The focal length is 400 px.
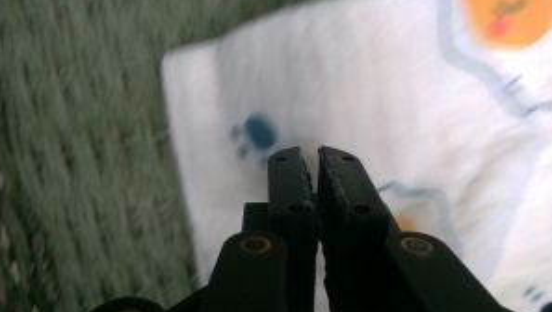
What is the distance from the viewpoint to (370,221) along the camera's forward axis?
0.241 ft

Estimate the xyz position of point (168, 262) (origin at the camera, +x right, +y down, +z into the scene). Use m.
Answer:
(-0.037, 0.037, 0.140)

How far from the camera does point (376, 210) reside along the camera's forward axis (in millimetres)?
74

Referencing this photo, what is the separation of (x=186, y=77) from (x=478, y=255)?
101mm

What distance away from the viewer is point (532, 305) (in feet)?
0.371

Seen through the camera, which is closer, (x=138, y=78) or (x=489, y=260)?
(x=489, y=260)

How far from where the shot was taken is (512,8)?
0.385 ft

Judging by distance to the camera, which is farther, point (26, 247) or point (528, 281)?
point (26, 247)

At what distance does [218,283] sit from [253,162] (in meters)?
0.056

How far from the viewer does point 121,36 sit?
13.4cm

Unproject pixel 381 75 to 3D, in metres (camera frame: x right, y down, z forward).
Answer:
(0.031, -0.024, 0.119)

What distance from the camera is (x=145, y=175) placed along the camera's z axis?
138 millimetres

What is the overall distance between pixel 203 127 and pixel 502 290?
0.320 feet

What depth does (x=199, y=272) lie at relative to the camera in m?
0.140

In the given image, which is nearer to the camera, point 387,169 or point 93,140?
point 387,169

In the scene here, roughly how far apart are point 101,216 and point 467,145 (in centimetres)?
12.1

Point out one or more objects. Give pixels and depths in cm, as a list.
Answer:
- cloth [458,108]: 11.8 cm

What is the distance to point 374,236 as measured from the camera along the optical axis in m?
0.074
